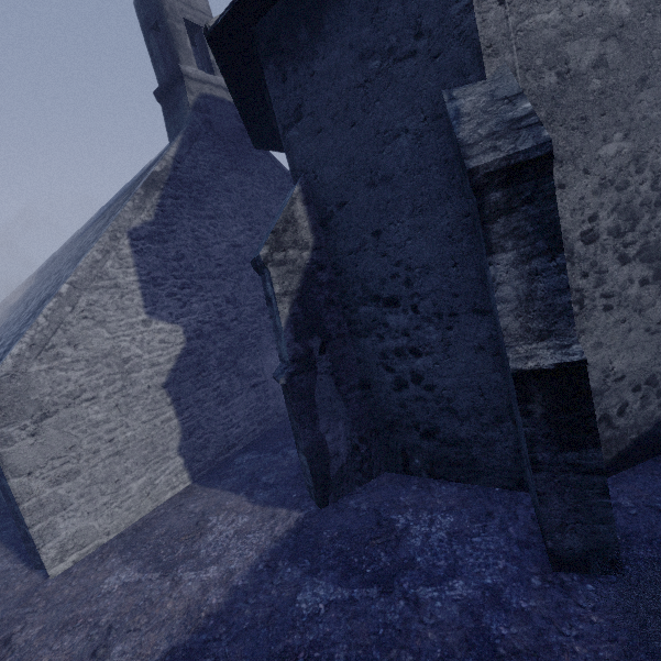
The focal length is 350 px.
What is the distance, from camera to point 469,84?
12.9 feet

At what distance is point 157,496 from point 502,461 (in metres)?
6.56

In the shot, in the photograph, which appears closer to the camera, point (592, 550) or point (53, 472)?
point (592, 550)

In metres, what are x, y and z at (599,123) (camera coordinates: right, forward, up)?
(3.17, 4.14, 2.43)

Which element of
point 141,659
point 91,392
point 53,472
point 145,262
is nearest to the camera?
point 141,659

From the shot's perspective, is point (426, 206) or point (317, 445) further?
point (317, 445)

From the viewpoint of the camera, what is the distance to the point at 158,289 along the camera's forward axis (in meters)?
7.85

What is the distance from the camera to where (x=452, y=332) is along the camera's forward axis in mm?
4756

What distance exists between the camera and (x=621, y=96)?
4.17 m

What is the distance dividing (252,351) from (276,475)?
371 cm

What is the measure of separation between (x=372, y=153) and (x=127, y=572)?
713cm

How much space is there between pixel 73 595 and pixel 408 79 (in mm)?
8431

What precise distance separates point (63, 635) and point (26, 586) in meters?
1.94

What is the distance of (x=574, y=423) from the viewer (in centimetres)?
319

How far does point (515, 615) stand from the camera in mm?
3190

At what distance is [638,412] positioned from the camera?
4.57m

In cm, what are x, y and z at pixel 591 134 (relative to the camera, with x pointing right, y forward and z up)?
(306, 412, 229)

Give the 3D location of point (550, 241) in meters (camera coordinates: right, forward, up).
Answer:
(1.98, 3.14, 0.80)

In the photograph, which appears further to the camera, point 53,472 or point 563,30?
point 53,472

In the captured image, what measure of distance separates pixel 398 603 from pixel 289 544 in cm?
187

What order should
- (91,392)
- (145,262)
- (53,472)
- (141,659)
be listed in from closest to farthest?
(141,659) < (53,472) < (91,392) < (145,262)

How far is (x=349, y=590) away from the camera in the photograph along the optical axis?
3955 mm

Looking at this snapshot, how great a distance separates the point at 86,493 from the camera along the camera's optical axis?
245 inches
